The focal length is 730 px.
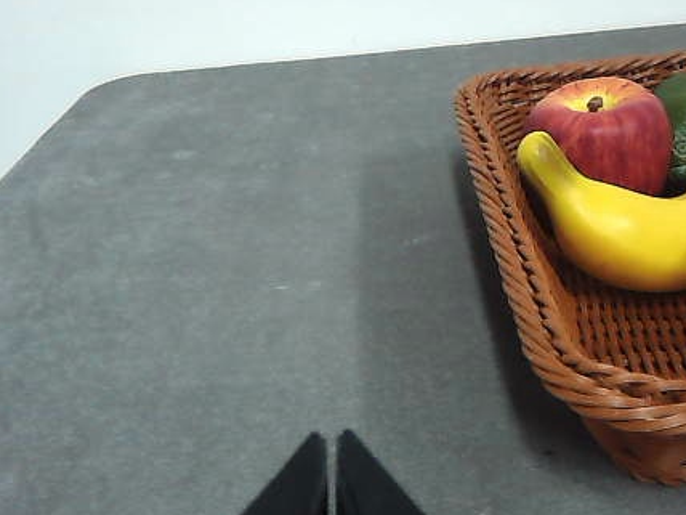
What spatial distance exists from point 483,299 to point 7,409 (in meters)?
0.222

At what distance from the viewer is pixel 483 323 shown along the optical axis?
336 mm

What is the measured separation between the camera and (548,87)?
43.0cm

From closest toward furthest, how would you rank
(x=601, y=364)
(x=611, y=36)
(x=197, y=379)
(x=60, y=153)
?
(x=601, y=364), (x=197, y=379), (x=60, y=153), (x=611, y=36)

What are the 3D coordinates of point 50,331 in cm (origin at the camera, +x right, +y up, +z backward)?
(-14.6, -3.7, -36.2)

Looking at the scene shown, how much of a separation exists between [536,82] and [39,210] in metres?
0.326

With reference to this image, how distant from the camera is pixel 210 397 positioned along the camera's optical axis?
31.0cm

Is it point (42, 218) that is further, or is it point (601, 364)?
point (42, 218)

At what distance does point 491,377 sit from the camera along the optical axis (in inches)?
11.95

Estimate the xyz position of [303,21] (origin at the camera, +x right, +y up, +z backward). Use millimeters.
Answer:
(-37, 223, -695)

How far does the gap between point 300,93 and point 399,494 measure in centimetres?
57.1

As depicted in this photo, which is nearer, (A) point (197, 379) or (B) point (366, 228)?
(A) point (197, 379)

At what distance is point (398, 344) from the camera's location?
0.328m

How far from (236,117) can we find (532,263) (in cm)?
39.6

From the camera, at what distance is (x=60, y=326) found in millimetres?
366

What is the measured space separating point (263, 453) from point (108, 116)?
44.9cm

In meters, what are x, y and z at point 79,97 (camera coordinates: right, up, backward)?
(-0.264, 0.160, -0.733)

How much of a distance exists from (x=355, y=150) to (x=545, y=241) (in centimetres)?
21.9

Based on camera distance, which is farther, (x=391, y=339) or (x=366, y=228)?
(x=366, y=228)

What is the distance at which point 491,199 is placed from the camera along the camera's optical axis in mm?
308

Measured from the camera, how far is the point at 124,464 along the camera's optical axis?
0.281 metres

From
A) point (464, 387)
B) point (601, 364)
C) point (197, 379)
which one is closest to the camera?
point (601, 364)

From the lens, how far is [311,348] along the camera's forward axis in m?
0.332
